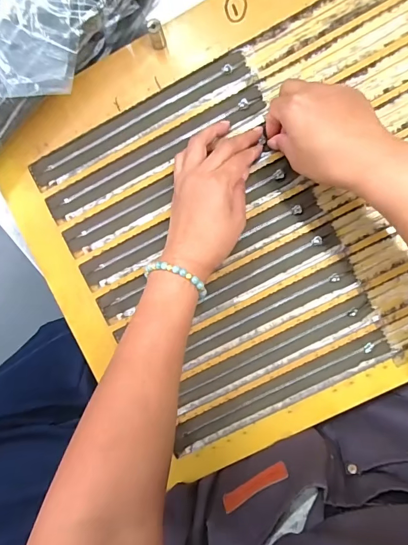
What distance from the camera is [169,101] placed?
0.410 metres

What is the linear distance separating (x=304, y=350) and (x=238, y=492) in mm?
155

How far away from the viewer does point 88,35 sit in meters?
0.380

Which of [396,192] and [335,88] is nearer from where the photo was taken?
[396,192]

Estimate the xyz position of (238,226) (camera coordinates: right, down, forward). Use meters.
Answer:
(0.033, -0.044, 0.363)

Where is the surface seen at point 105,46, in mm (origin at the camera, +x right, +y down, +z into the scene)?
(-110, -251, 421)

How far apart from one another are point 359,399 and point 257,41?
1.283 feet

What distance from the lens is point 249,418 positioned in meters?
0.409

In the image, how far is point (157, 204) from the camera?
0.414m

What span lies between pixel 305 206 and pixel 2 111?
323 mm

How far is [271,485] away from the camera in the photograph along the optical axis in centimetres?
35.9

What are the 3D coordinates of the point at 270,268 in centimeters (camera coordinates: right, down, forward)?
(7.1, -0.4, 40.4)

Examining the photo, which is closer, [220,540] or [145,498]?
[145,498]

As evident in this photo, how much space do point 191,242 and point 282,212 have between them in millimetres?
113

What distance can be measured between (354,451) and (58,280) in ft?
1.167

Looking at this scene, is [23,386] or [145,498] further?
[23,386]

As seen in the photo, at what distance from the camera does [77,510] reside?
237 millimetres

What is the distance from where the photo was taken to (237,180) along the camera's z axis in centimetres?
36.1

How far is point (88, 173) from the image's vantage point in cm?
41.8

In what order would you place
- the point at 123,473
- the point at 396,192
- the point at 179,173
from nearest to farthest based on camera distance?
the point at 123,473 < the point at 396,192 < the point at 179,173

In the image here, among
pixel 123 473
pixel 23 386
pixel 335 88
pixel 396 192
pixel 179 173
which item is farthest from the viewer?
pixel 23 386

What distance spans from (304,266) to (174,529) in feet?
0.941

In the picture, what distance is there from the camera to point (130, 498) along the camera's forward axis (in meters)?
0.254
